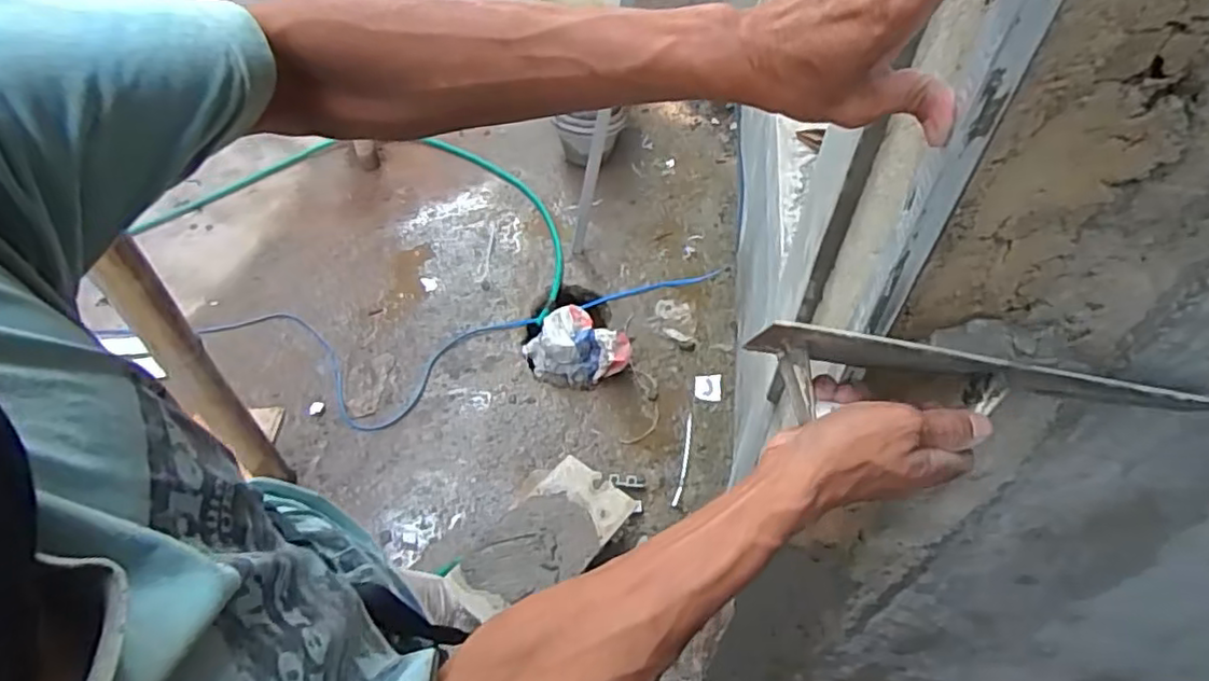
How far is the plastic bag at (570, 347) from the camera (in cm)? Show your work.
Edge pixels: (521, 347), (631, 346)
Actual span: about 28.4 cm
Span in pixels = sqrt((631 - 521)^2 + (347 - 346)^2) = 110 px
Focal length: about 680 px
Depth = focal length * actual span / span in pixels = 680 * 28.4 / 110 = 175.6 cm
